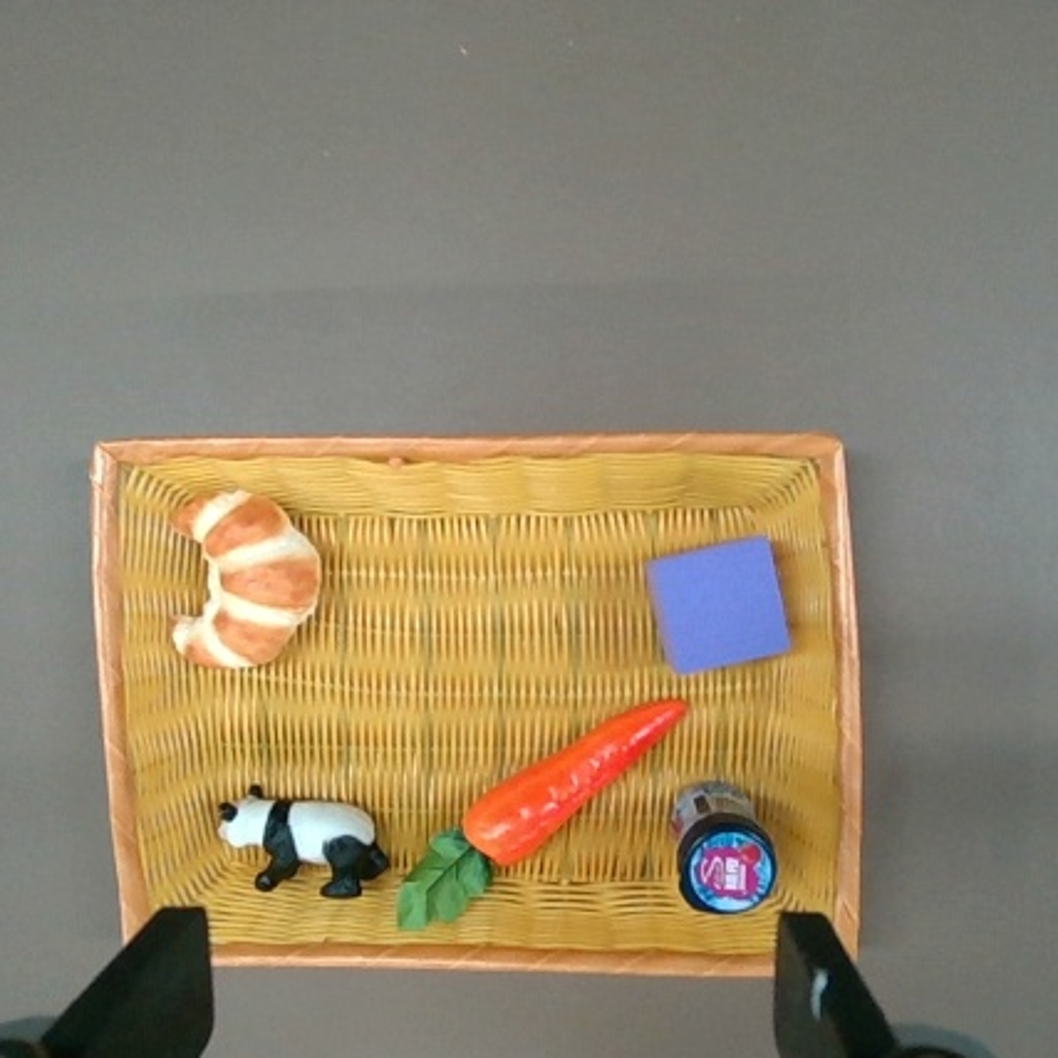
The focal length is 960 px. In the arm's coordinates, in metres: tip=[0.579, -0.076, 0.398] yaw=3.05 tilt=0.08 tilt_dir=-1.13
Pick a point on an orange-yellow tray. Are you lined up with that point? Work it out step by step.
Orange-yellow tray: at (472, 452)
Going straight down, the gripper lands at: (566, 700)
Offset right in the image ≈ -0.045 m
Offset up in the image ≈ 0.136 m
Image right, in the arm's axes = (cos(yaw), sin(yaw)) = (cos(3.05), sin(3.05)) = (-0.996, 0.091)
Image up, in the arm's axes = (-sin(yaw), cos(yaw)) = (-0.091, -0.996)
Move = offset right × image right + offset up × image up = -0.045 × (-0.996, 0.091) + 0.136 × (-0.091, -0.996) = (0.032, -0.140) m
Goal = tip + move = (0.579, -0.076) + (0.032, -0.140) = (0.611, -0.216) m
Distance to move = √(0.032² + (-0.140)²) = 0.144 m
Lined up (within 0.02 m)? 0.144 ≥ 0.02, so no
